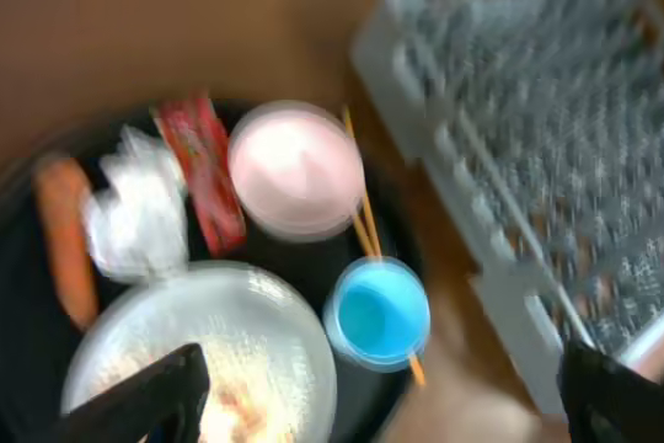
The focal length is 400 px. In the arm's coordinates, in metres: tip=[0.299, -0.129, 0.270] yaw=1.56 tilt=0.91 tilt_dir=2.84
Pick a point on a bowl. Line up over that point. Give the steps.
Bowl: at (296, 166)
Going straight down, the gripper lands at: (269, 382)
Error right in the image ≈ 0.003 m
Error up in the image ≈ 0.207 m
Image right, in the arm's axes = (cos(yaw), sin(yaw)) = (cos(1.56), sin(1.56)) = (0.011, 1.000)
Image up, in the arm's axes = (-sin(yaw), cos(yaw)) = (-1.000, 0.011)
Move = error right × image right + error up × image up = 0.003 × (0.011, 1.000) + 0.207 × (-1.000, 0.011) = (-0.207, 0.005) m
Goal = tip + move = (0.299, -0.129) + (-0.207, 0.005) = (0.092, -0.124) m
Distance to move = √((-0.207)² + 0.005²) = 0.207 m
Lined up before moving (within 0.02 m)? 0.207 ≥ 0.02, so no
